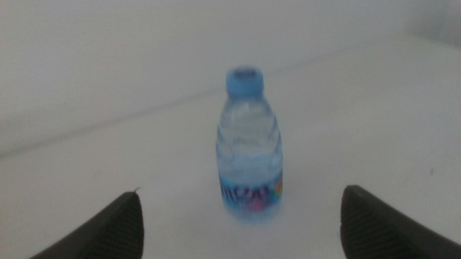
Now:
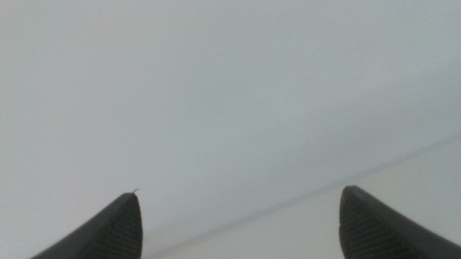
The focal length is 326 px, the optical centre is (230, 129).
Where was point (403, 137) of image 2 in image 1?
[294, 43]
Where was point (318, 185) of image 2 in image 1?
[212, 91]
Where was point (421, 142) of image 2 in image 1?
[311, 53]
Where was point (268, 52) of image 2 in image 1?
out of view
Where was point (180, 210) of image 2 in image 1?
[44, 100]
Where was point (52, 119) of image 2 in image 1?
out of view
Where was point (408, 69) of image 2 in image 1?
out of view
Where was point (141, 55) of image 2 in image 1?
out of view
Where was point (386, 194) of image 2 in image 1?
[277, 94]
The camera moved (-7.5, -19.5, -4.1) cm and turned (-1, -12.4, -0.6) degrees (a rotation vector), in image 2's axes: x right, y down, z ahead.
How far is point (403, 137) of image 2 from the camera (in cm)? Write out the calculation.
Same point in image 1: (294, 43)
Lens distortion: small
Without the rotation = (294, 43) rotated by (1, 12.4, 0.6) degrees = (373, 32)
Shift in y = 32 - 137 = -105 px
Pixels from centre = 32 - 129 = -97 px
Depth = (focal length · move down - pixels from centre · move ahead) / shift = (326 · (-19.5) - (-97) · (-4.1)) / (-105) = (-6357 - 397.7) / (-105) = -6754.7 / (-105) = 64.3 cm
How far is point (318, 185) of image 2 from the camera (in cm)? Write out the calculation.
Same point in image 1: (212, 91)
Lens distortion: small
Without the rotation = (212, 91) rotated by (1, 12.4, 0.6) degrees = (284, 85)
Shift in y = 85 - 185 = -100 px
Pixels from centre = 85 - 129 = -44 px
Depth = (focal length · move down - pixels from centre · move ahead) / shift = (326 · (-19.5) - (-44) · (-4.1)) / (-100) = (-6357 - 180.4) / (-100) = -6537.4 / (-100) = 65.4 cm
